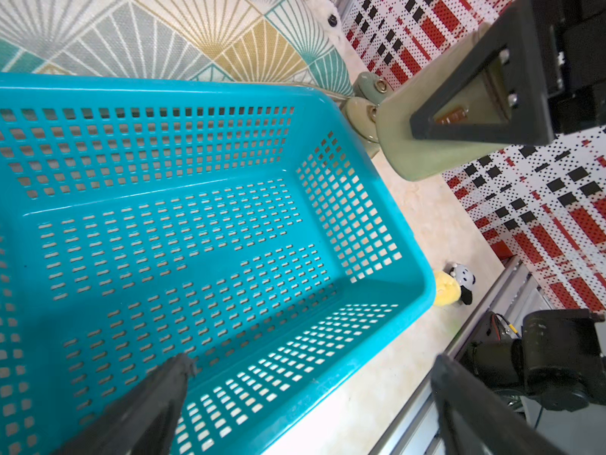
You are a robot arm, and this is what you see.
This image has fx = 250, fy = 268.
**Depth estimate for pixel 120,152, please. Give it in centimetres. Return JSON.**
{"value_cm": 23.1}

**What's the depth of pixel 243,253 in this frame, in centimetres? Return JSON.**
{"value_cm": 29.3}

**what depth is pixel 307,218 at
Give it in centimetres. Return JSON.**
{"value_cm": 35.3}

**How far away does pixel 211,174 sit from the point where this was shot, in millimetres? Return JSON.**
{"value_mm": 306}

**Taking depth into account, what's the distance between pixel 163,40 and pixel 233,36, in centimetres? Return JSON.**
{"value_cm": 6.8}

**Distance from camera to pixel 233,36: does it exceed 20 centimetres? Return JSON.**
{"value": true}

